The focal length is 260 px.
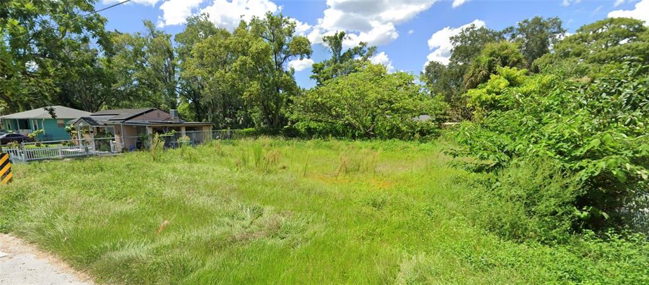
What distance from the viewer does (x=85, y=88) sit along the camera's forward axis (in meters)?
28.5

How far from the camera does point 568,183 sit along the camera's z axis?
367cm

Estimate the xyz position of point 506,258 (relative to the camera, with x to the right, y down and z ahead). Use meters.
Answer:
(1.98, 1.25, 2.84)

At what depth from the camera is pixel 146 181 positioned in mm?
6859

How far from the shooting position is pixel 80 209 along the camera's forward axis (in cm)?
471

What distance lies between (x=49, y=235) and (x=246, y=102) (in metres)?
19.9

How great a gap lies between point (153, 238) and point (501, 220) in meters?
4.96

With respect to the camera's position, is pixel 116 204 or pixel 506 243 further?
pixel 116 204

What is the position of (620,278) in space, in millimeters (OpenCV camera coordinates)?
(2513, 1153, 2221)

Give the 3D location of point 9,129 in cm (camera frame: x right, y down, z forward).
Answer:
(-3320, -137, 2762)

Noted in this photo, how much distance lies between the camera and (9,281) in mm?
2979

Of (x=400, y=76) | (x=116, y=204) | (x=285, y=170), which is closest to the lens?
(x=116, y=204)

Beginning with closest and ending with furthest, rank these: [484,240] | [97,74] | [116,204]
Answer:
[484,240] < [116,204] < [97,74]

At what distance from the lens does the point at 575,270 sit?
247cm

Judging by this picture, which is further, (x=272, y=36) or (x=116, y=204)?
(x=272, y=36)

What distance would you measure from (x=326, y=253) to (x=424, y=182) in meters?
4.75

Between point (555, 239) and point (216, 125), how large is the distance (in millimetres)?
29409

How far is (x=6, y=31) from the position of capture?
8.89 m

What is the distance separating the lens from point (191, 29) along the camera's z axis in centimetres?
2680

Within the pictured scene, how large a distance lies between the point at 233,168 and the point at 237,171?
2.63 feet

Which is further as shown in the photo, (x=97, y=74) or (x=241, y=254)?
(x=97, y=74)

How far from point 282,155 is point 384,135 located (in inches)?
394

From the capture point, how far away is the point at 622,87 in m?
4.21
